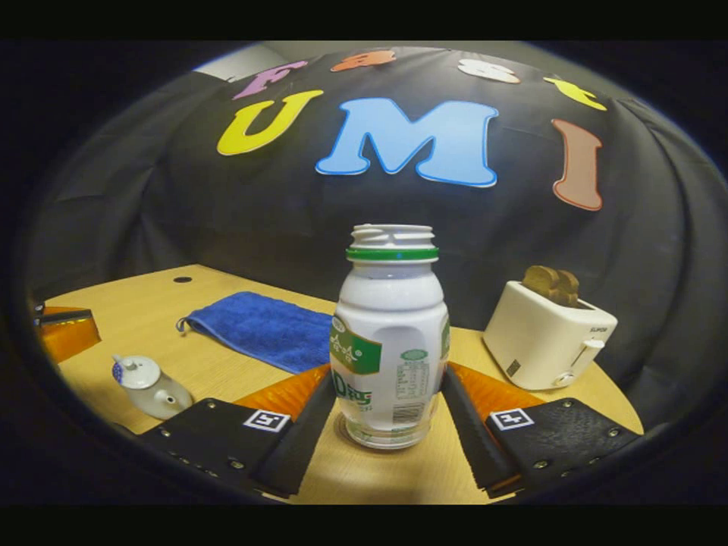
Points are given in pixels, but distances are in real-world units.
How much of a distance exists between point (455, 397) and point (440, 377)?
0.053 feet

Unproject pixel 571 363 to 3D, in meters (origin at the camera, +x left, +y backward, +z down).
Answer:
(-0.244, -0.197, 0.112)

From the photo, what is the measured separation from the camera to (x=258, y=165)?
0.541 meters

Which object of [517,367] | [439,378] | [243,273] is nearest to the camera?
[439,378]

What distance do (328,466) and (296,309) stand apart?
11.24 inches

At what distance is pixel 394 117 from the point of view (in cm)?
42.3

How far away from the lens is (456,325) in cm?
47.8

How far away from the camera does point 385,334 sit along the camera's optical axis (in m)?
0.097

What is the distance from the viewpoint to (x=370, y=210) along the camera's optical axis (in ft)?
1.583

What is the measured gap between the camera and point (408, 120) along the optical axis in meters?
0.417

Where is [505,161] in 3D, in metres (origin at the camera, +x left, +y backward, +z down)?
(-0.264, -0.378, -0.248)

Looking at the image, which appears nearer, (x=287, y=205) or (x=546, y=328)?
(x=546, y=328)

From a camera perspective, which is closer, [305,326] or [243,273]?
[305,326]

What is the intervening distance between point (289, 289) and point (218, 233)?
31.4 centimetres

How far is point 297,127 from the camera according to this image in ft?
1.595

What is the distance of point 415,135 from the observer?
1.382 feet

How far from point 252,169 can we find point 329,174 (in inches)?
9.16

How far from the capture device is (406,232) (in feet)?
0.328

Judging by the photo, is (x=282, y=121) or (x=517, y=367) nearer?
(x=517, y=367)

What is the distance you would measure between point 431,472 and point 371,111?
0.654 metres

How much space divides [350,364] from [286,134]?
0.610 meters

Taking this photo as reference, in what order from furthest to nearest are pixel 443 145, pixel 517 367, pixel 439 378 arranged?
pixel 443 145 → pixel 517 367 → pixel 439 378

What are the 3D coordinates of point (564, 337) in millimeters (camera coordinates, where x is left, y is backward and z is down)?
(-220, -199, 72)
